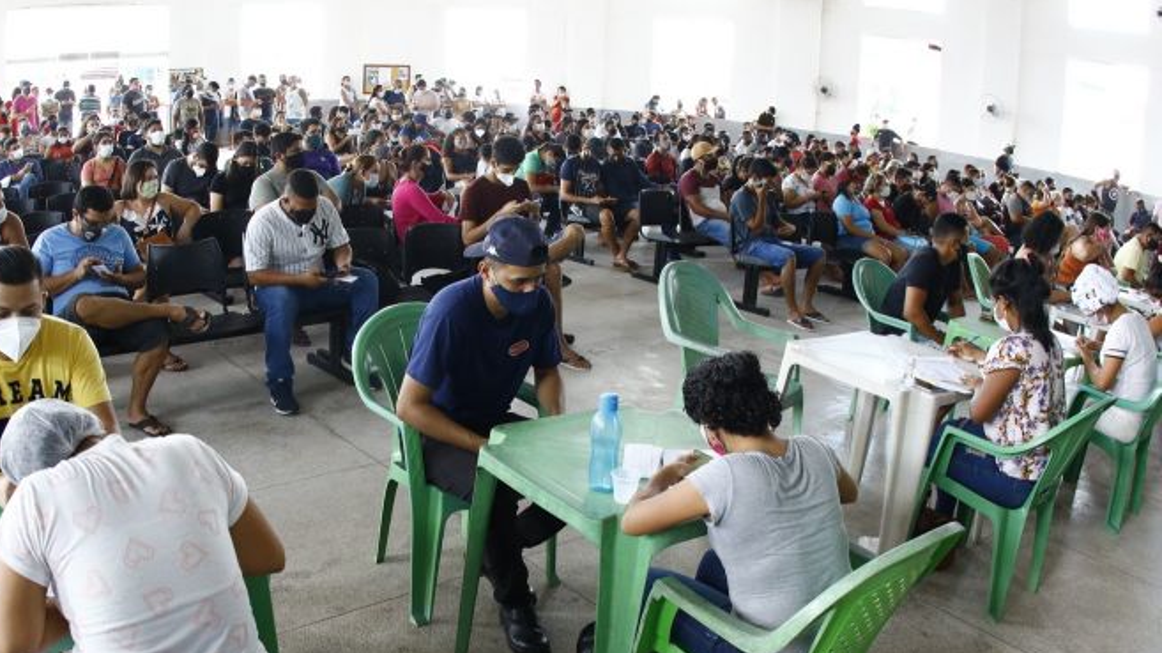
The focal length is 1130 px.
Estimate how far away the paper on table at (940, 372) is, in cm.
431.6
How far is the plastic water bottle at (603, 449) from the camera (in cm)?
313.9
